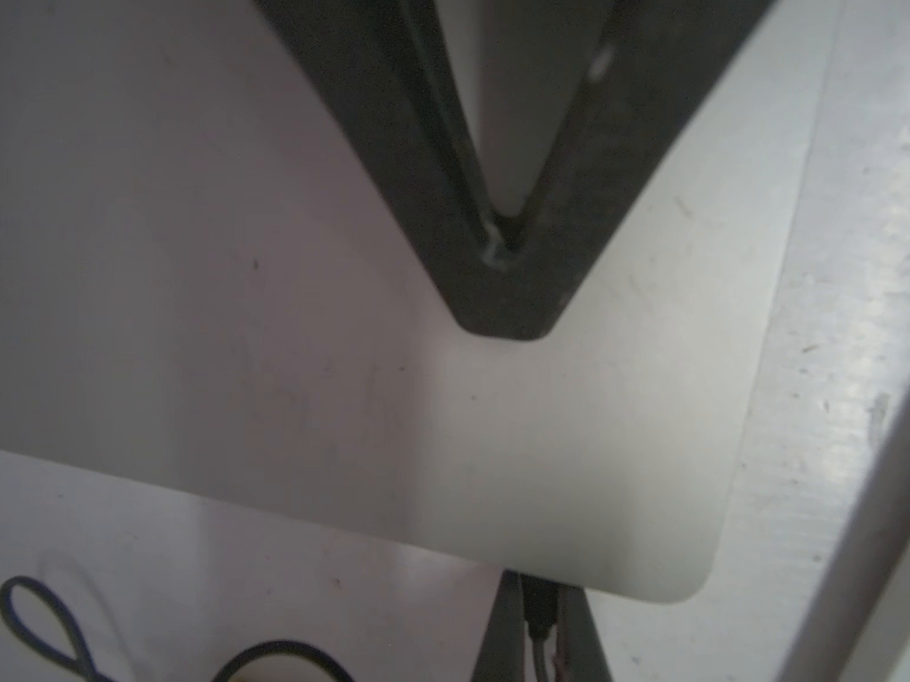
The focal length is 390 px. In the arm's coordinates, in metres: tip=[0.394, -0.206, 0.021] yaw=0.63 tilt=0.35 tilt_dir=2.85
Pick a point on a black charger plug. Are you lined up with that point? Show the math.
Black charger plug: at (537, 606)
Spot straight below the gripper: (514, 562)
Error right in the image: about 0.007 m
Error up in the image: about -0.005 m
Image right, in the arm's axes = (cos(yaw), sin(yaw)) = (cos(0.63), sin(0.63)) = (0.808, 0.589)
Image up, in the arm's axes = (-sin(yaw), cos(yaw)) = (-0.589, 0.808)
Move = error right * image right + error up * image up = 0.007 * (0.808, 0.589) + (-0.005) * (-0.589, 0.808) = (0.009, 0.000) m
Goal = tip + move = (0.394, -0.206) + (0.009, 0.000) = (0.403, -0.206) m
Distance to move = sqrt(0.009^2 + 0.000^2) = 0.009 m
Lined up (within 0.02 m)? 0.009 < 0.02, so yes
